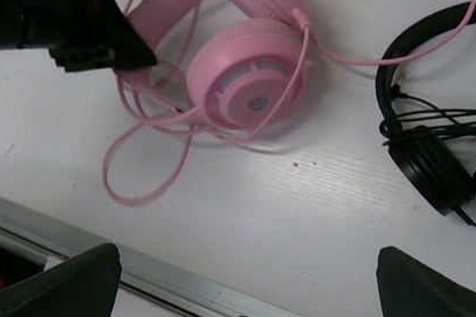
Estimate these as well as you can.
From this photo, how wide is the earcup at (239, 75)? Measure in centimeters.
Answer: 7.5 cm.
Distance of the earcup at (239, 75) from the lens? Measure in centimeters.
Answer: 36.6 cm.
